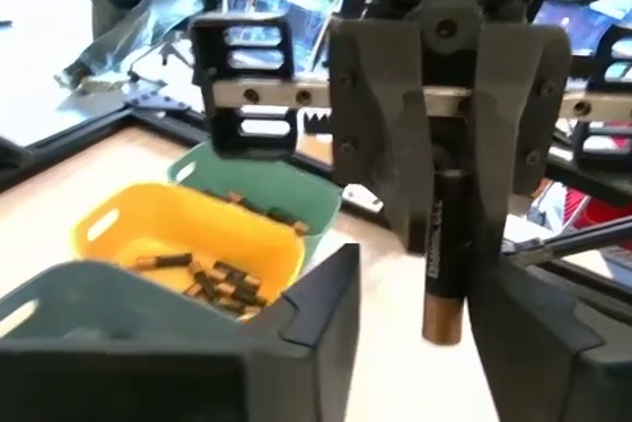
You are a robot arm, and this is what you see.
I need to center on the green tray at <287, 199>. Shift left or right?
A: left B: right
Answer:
A
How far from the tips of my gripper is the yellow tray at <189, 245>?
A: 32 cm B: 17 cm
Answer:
A
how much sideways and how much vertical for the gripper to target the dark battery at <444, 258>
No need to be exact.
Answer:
1 cm to the right, 1 cm up
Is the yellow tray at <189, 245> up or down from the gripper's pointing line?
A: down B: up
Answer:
A
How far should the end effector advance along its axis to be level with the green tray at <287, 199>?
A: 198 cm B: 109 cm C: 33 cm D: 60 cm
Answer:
C
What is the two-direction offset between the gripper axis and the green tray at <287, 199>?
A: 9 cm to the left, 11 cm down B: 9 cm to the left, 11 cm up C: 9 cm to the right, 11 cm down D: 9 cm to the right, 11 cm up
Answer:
A
